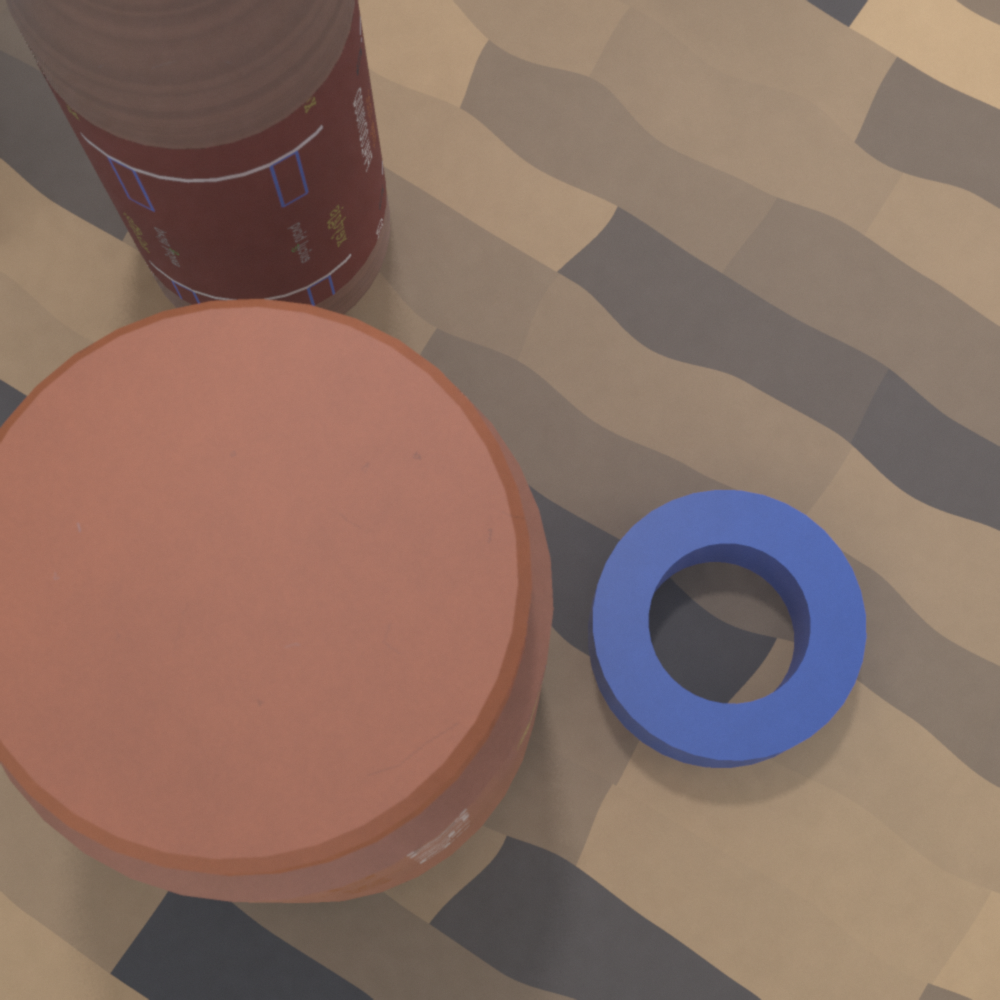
**Question:** what is distance of the jar at pixel (x=265, y=605) to the camera
(Unit: cm) Round it.
**Answer:** Approx. 24cm.

**Question:** How far is the surface at (x=917, y=576) from where the picture was taken in cm? Round it.
**Answer:** Approx. 36cm.

**Question:** Depth reading at the surface at (x=769, y=778) in cm? Round it.
**Answer:** Approx. 35cm.

**Question:** Please tell me the depth of the surface at (x=331, y=411) as seen from the camera. (Unit: cm) Round it.
**Answer:** Approx. 24cm.

**Question:** What's the distance from my viewpoint to the surface at (x=222, y=563) in cm? Round it.
**Answer:** Approx. 24cm.

**Question:** The surface at (x=21, y=396) and the surface at (x=275, y=38): which one is nearer to the camera?
**Answer:** The surface at (x=275, y=38).

